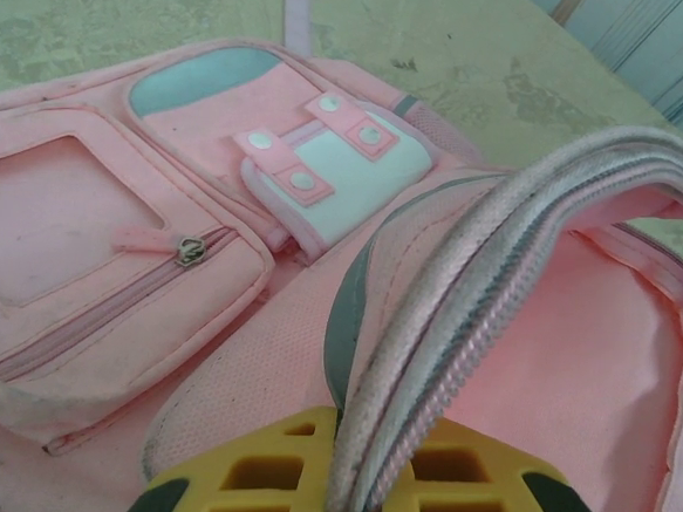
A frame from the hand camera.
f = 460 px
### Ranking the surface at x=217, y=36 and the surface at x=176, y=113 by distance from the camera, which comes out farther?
The more distant is the surface at x=217, y=36.

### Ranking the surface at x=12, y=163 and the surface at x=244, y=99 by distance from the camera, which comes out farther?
The more distant is the surface at x=244, y=99.

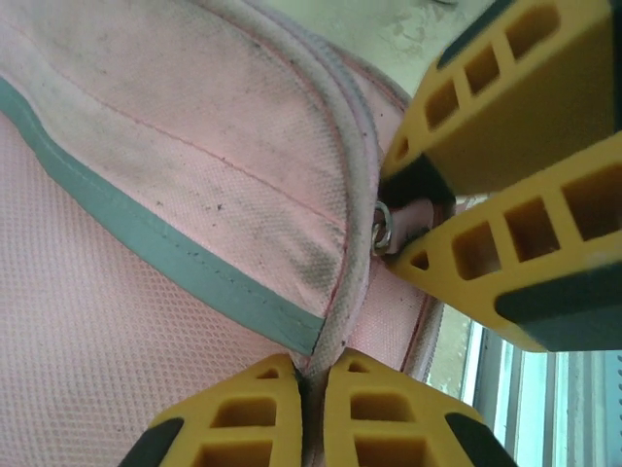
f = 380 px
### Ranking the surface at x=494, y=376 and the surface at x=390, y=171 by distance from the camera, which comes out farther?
The more distant is the surface at x=494, y=376.

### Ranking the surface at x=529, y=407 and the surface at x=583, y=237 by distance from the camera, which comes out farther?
The more distant is the surface at x=529, y=407.

